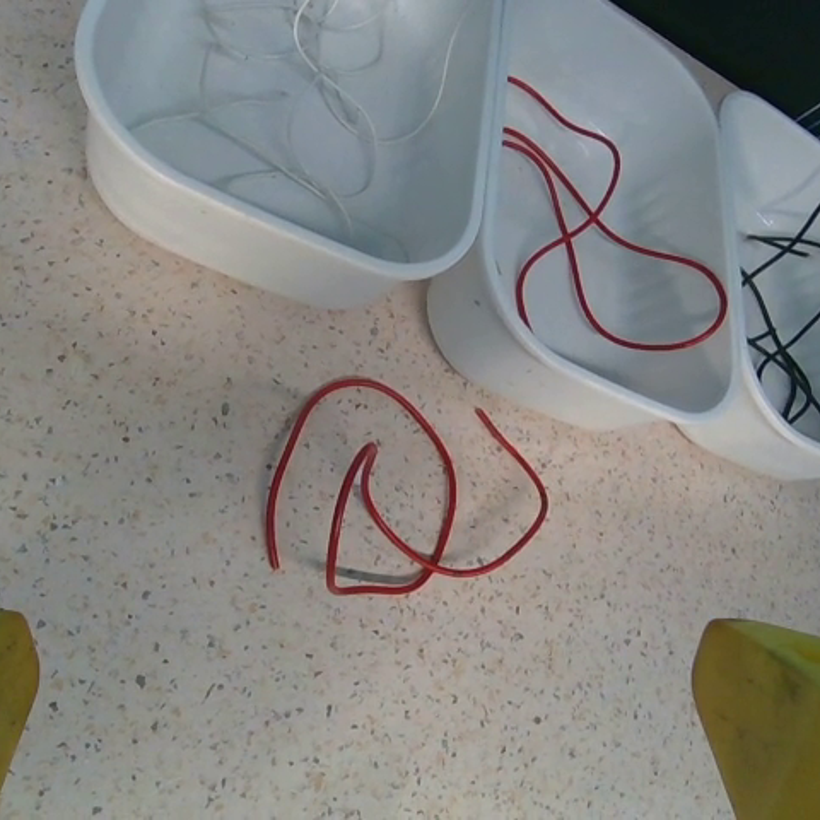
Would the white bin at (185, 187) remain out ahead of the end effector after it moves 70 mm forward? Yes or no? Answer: Yes.
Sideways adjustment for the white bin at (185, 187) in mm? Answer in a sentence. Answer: In the left-right direction, the white bin at (185, 187) is displaced from the claw by 59 mm left.
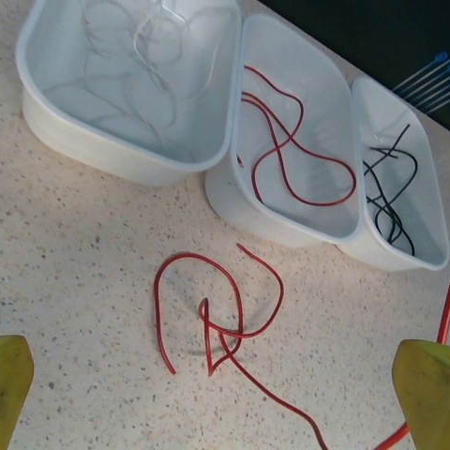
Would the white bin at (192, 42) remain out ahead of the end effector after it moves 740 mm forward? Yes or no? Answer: No.
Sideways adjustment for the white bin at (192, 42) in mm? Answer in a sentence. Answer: In the left-right direction, the white bin at (192, 42) is displaced from the claw by 23 mm left.
